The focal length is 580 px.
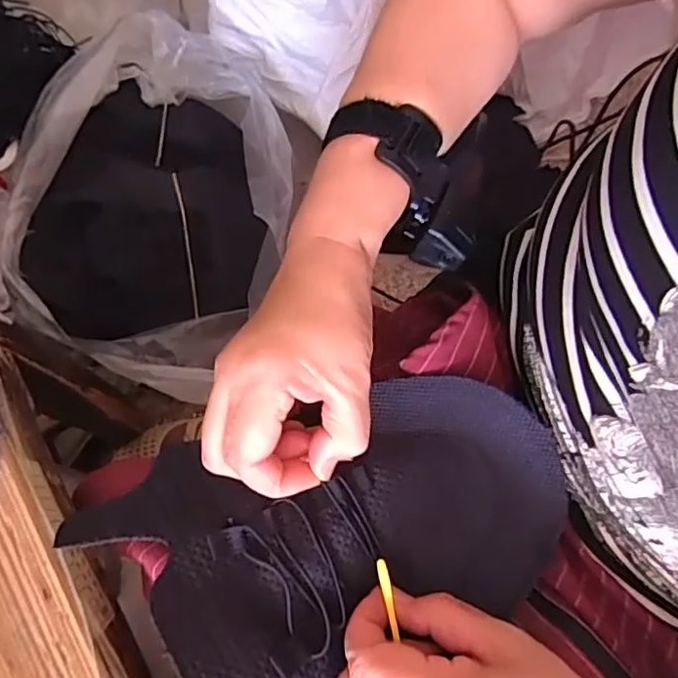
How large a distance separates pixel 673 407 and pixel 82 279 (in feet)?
1.753

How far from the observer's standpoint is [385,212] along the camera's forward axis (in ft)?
1.032

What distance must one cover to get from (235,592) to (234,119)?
60.8 centimetres

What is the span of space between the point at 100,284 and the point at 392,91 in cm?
39.3

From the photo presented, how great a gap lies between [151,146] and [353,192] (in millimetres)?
463

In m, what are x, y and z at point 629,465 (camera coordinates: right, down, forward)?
(0.130, 0.058, 0.268)

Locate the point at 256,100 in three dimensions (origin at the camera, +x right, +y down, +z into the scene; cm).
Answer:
(-9.7, -27.2, 67.9)

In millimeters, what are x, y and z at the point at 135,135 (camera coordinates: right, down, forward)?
(-240, -236, 679)

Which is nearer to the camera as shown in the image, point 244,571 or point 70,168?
point 244,571

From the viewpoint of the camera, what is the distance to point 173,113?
0.700m

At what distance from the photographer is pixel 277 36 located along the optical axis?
2.340 ft

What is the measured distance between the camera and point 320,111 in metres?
0.736

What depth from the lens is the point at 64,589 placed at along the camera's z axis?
28.3cm

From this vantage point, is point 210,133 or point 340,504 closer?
point 340,504

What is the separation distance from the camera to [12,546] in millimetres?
286

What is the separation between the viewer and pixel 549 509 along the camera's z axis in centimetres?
30.6

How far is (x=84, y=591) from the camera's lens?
29.8 cm

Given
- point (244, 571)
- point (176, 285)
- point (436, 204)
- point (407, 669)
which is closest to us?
point (407, 669)

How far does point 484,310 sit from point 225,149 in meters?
0.475

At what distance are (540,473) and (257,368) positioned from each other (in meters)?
0.161

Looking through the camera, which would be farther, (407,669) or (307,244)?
(307,244)

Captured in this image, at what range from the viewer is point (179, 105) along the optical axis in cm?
68.7

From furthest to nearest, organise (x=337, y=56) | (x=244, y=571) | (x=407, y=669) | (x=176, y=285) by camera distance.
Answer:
(x=337, y=56)
(x=176, y=285)
(x=244, y=571)
(x=407, y=669)
